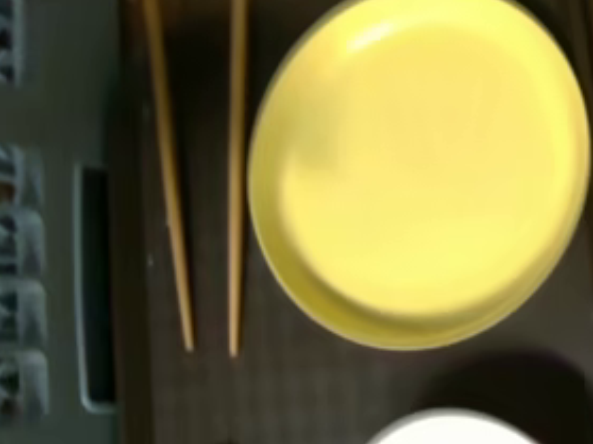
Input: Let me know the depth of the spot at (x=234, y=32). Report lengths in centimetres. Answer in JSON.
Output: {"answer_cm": 43.6}
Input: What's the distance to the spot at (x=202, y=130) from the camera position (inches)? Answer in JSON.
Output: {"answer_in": 17.5}
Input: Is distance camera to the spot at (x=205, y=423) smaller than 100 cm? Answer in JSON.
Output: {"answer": true}
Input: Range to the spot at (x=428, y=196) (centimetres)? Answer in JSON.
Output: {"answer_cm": 35.3}
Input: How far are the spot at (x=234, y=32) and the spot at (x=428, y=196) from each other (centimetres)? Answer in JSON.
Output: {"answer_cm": 16.6}
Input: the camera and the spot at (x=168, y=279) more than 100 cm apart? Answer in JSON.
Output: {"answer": false}
